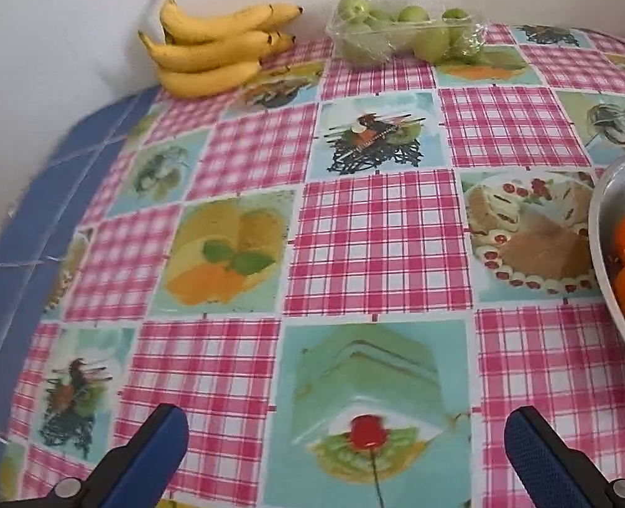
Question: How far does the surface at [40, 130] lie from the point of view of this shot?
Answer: 27.4 inches

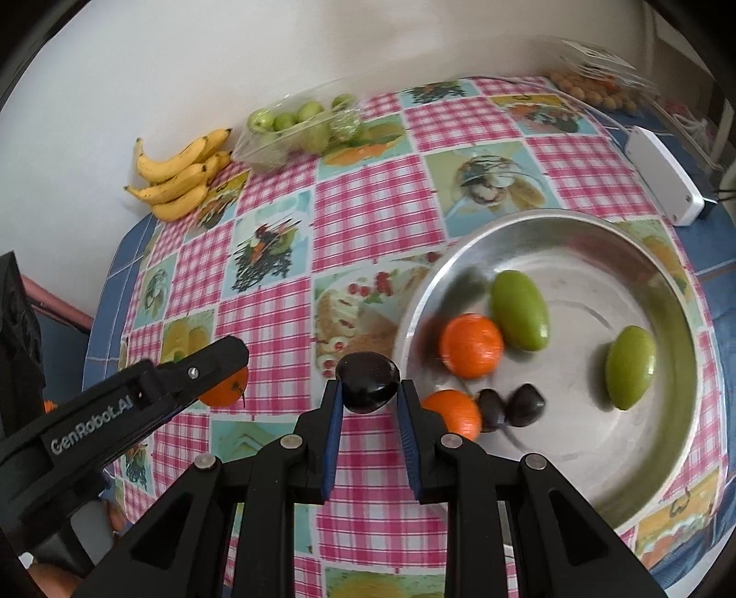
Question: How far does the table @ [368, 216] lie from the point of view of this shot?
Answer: 10.3 inches

